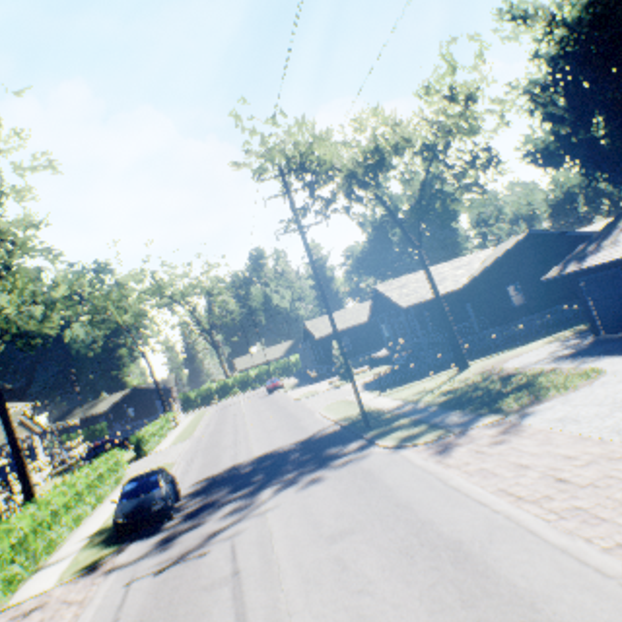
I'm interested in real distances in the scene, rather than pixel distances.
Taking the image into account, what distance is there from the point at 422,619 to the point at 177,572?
8.34 metres

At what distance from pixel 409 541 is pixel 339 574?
1.52m

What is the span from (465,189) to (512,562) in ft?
89.8

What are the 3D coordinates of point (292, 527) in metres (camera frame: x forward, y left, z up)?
(16.35, 0.46, -5.41)

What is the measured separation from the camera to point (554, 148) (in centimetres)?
5567

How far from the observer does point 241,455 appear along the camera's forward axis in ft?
105

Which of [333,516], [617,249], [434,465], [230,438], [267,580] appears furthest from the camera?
[230,438]

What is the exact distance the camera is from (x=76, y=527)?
26.5 metres

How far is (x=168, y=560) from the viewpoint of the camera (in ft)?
56.7

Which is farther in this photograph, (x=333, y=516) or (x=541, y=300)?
(x=541, y=300)

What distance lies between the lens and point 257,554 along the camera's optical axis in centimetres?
1515

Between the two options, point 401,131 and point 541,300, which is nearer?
point 401,131

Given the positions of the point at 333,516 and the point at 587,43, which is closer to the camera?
the point at 333,516

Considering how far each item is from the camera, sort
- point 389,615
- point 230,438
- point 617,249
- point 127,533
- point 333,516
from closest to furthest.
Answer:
point 389,615 < point 333,516 < point 127,533 < point 617,249 < point 230,438

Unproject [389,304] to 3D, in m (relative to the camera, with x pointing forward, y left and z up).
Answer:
(47.38, -5.99, 0.71)

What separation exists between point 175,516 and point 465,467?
11522 mm

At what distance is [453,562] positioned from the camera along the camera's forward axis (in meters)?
10.9

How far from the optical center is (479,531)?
38.9ft

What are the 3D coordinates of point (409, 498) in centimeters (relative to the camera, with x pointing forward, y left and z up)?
(1536, -235, -441)

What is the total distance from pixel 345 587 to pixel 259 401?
56787mm

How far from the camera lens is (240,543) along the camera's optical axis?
54.5 ft

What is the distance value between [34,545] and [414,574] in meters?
16.0

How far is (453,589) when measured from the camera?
998 centimetres
